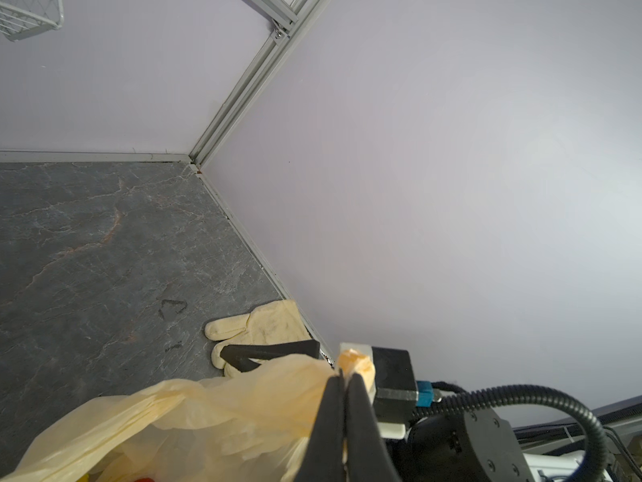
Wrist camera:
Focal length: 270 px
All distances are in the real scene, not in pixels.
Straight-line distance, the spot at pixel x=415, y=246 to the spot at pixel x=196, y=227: 19.4 inches.
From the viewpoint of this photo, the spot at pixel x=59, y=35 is 14.8 inches away.
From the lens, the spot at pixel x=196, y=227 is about 24.1 inches away.
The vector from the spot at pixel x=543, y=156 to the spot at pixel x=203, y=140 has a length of 30.5 inches.
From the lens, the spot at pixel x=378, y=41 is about 21.4 inches away.
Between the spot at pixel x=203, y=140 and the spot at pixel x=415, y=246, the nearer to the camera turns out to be the spot at pixel x=415, y=246.
